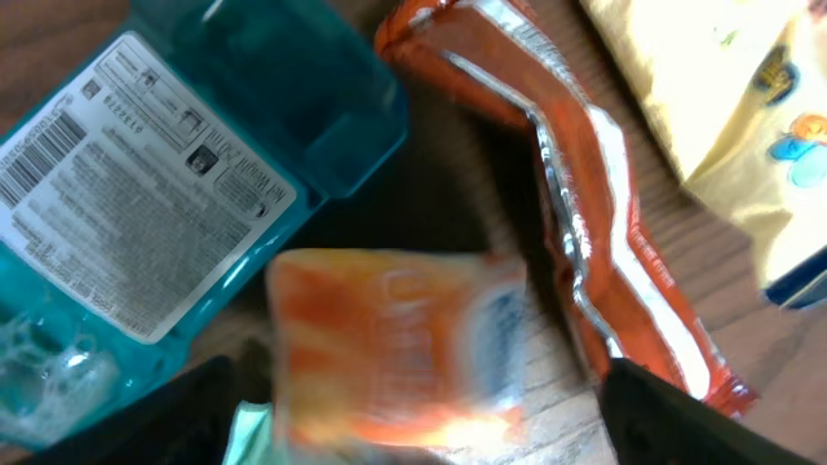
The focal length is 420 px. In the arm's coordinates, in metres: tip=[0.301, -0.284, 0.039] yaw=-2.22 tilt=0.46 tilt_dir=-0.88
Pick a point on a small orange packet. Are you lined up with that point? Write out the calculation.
Small orange packet: pixel (402, 349)
Where the gripper would land: (407, 363)
Error right in the image ≈ -0.002 m
Error up in the image ≈ 0.004 m
Image right, in the arm's axes = (cos(yaw), sin(yaw)) = (cos(-2.22), sin(-2.22)) = (-0.605, -0.797)
Image up, in the arm's axes = (-sin(yaw), cos(yaw)) = (0.797, -0.605)
Move = error right · image right + error up · image up = -0.002 · (-0.605, -0.797) + 0.004 · (0.797, -0.605) = (0.004, -0.001) m
Goal = tip + move = (0.301, -0.284) + (0.004, -0.001) = (0.305, -0.285) m
Length of the move = √(0.004² + (-0.001)²) = 0.004 m
Lined up (within 0.02 m)? 0.004 < 0.02, so yes
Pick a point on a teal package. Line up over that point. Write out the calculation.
Teal package: pixel (169, 194)
Where the gripper would land: (407, 363)
Error right in the image ≈ -0.058 m
Error up in the image ≈ 0.044 m
Image right, in the arm's axes = (cos(yaw), sin(yaw)) = (cos(-2.22), sin(-2.22)) = (-0.605, -0.797)
Image up, in the arm's axes = (-sin(yaw), cos(yaw)) = (0.797, -0.605)
Move = error right · image right + error up · image up = -0.058 · (-0.605, -0.797) + 0.044 · (0.797, -0.605) = (0.070, 0.020) m
Goal = tip + move = (0.301, -0.284) + (0.070, 0.020) = (0.371, -0.264) m
Length of the move = √(0.070² + 0.020²) = 0.073 m
Already lined up (within 0.02 m)? 0.073 ≥ 0.02, so no
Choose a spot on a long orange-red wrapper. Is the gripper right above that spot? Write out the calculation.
Long orange-red wrapper: pixel (607, 233)
Where the gripper would land: (407, 363)
Error right in the image ≈ 0.055 m
Error up in the image ≈ 0.035 m
Image right, in the arm's axes = (cos(yaw), sin(yaw)) = (cos(-2.22), sin(-2.22)) = (-0.605, -0.797)
Image up, in the arm's axes = (-sin(yaw), cos(yaw)) = (0.797, -0.605)
Move = error right · image right + error up · image up = 0.055 · (-0.605, -0.797) + 0.035 · (0.797, -0.605) = (-0.005, -0.065) m
Goal = tip + move = (0.301, -0.284) + (-0.005, -0.065) = (0.296, -0.349) m
Length of the move = √((-0.005)² + (-0.065)²) = 0.065 m
Lined up (within 0.02 m)? 0.065 ≥ 0.02, so no
